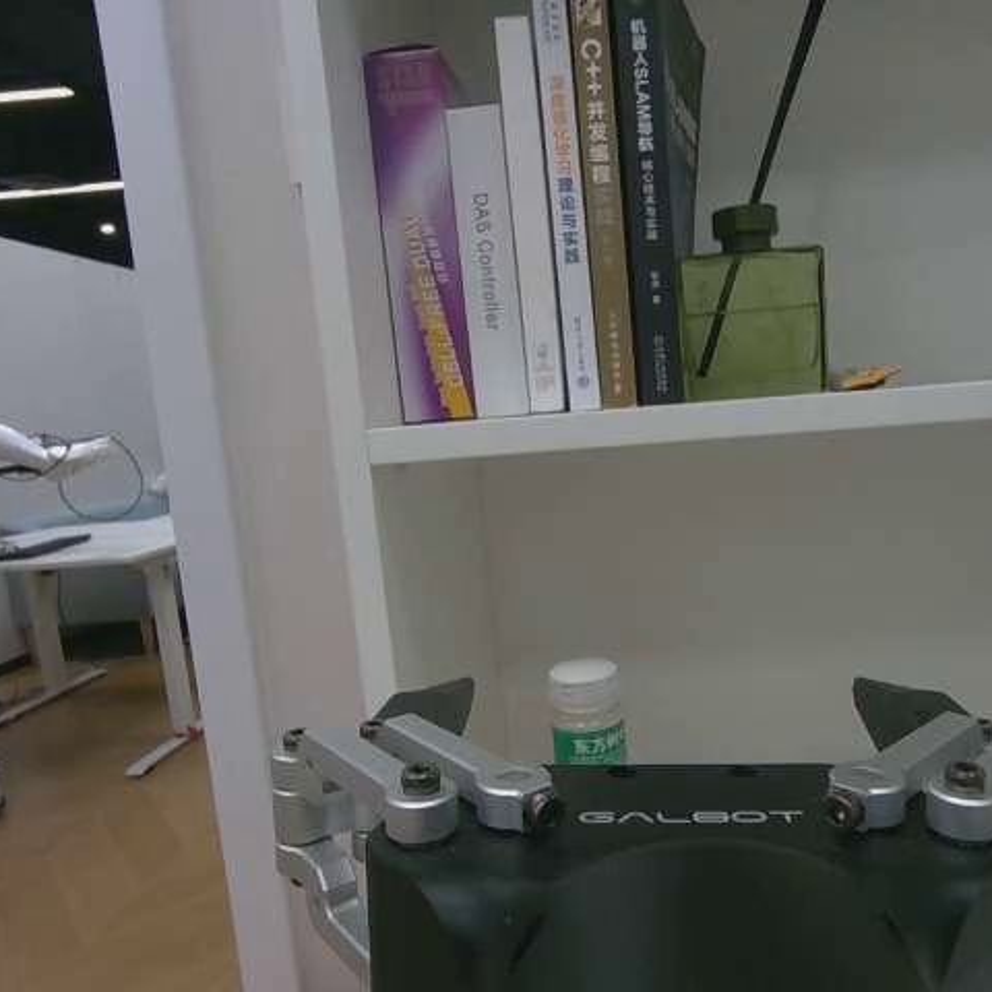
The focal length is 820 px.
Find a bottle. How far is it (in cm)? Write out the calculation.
Pixel: (581, 687)
Edges: (553, 716), (620, 709)
Size in the image = √((620 − 553)² + (716 − 709)²) = 67 px
Physical size ≈ 3.7 cm
Depth = focal length × physical size / size in the image = 820 × 3.7 / 67 = 45.3 cm
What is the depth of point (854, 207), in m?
0.614
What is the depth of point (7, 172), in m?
4.335
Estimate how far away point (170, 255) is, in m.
0.643
